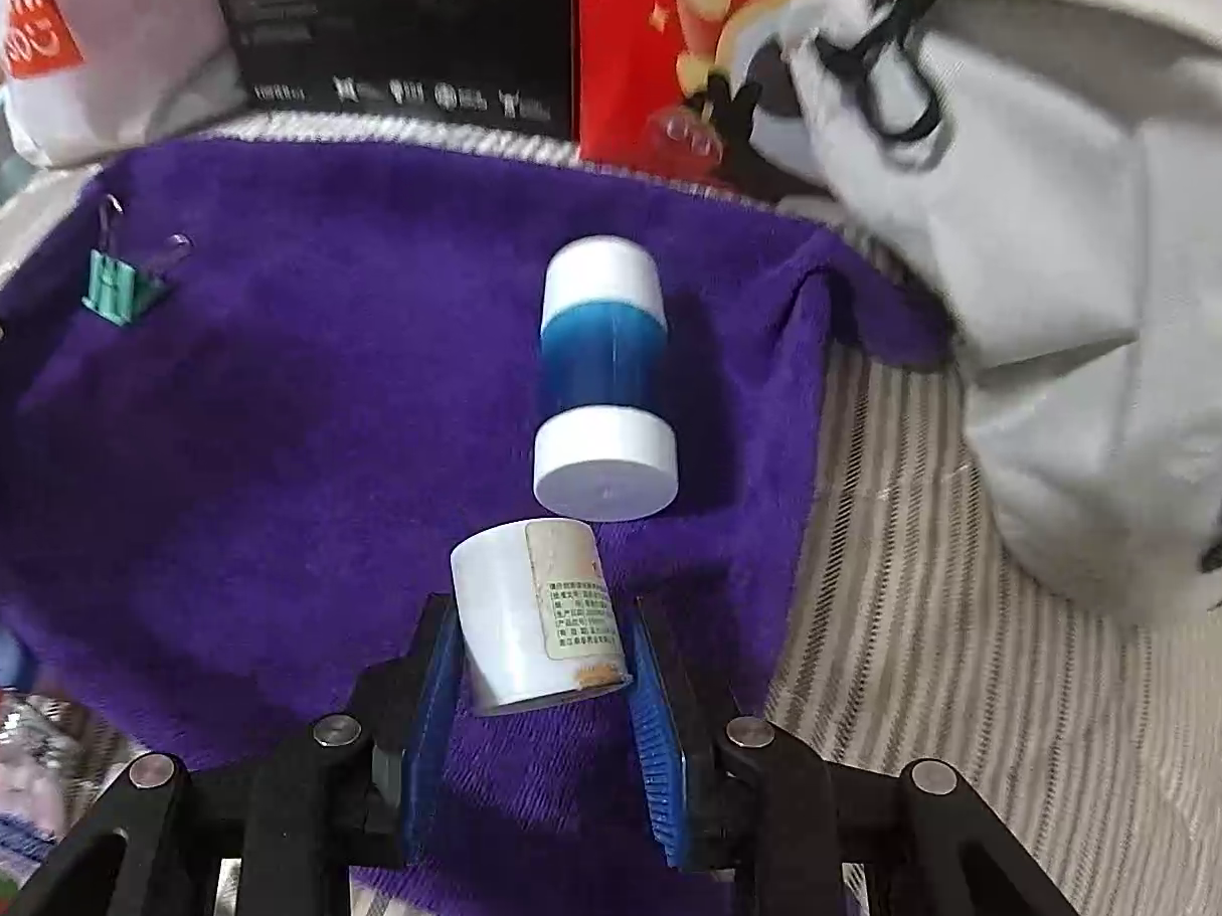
Prompt: Does the blue-and-white tube @ x=604, y=376 miss out on being the more distant of it and the small white cylinder @ x=537, y=627 from the lens? Format: JSON
Response: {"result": "no"}

Prompt: If you crop this photo from the bottom edge upward, is the small white cylinder @ x=537, y=627 the last of the two to be cut away, compared with the blue-and-white tube @ x=604, y=376? Format: JSON
Response: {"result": "no"}

Prompt: Which of the small white cylinder @ x=537, y=627 or the blue-and-white tube @ x=604, y=376 sits with a smaller gap to the image's lower border? Format: JSON
Response: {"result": "the small white cylinder"}

Prompt: With only the camera's flash as light, would the small white cylinder @ x=537, y=627 receive more flash light than the blue-and-white tube @ x=604, y=376? Format: JSON
Response: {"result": "yes"}

